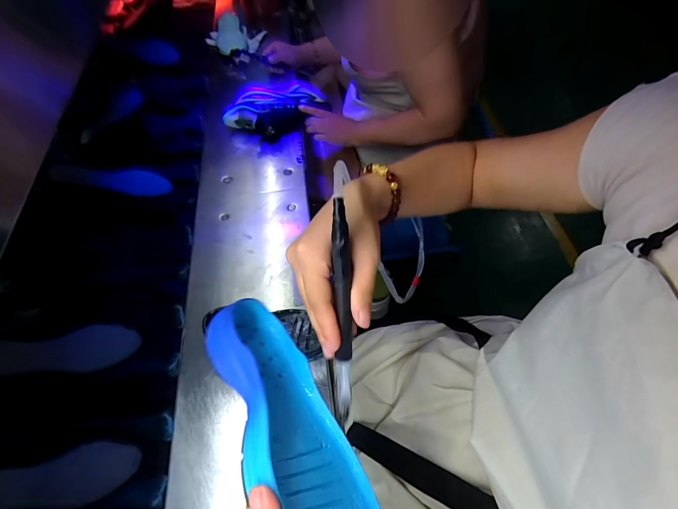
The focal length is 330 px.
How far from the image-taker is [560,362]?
21.6 cm

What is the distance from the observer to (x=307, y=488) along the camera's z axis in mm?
224

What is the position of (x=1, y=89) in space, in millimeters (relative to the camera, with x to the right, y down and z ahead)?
(-658, -319, 683)

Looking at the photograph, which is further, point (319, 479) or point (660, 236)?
point (319, 479)

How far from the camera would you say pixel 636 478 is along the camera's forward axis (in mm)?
150

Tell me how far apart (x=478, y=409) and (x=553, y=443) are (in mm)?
99

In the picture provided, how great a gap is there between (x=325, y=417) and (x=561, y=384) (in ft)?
0.615

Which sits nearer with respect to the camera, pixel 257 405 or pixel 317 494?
pixel 317 494

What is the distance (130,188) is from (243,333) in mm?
619

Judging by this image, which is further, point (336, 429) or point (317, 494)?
point (336, 429)

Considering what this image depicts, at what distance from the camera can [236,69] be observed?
99.2 cm

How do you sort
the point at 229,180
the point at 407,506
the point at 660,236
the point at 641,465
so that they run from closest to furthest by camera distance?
the point at 641,465 → the point at 660,236 → the point at 407,506 → the point at 229,180

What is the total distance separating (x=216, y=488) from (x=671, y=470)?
1.615 feet

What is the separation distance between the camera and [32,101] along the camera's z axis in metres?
0.712

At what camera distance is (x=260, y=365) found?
302 millimetres

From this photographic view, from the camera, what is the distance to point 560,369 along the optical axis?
214mm

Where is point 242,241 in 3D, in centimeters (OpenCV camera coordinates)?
(-19.2, -2.3, 66.2)

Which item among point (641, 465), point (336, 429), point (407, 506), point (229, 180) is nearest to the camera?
point (641, 465)

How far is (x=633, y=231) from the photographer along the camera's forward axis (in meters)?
0.185

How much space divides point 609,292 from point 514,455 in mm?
154

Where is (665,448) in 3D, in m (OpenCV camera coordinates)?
(0.148, 0.088, 0.138)

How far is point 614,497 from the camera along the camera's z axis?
16.0 centimetres

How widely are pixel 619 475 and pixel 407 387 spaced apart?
0.273 m
